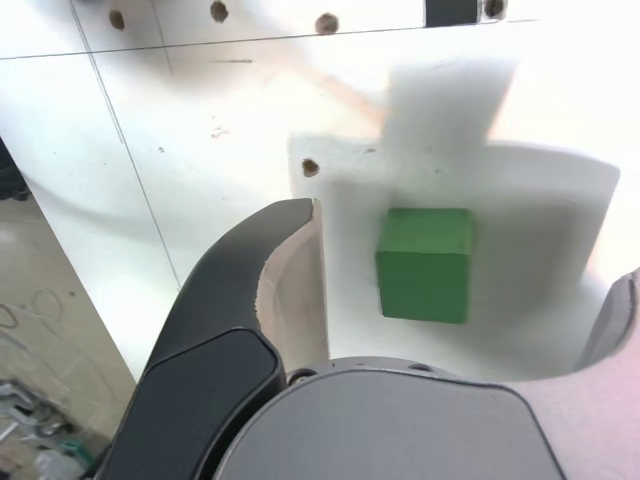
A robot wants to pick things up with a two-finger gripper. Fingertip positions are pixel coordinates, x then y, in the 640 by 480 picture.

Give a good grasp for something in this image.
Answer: [[367, 248], [495, 254]]

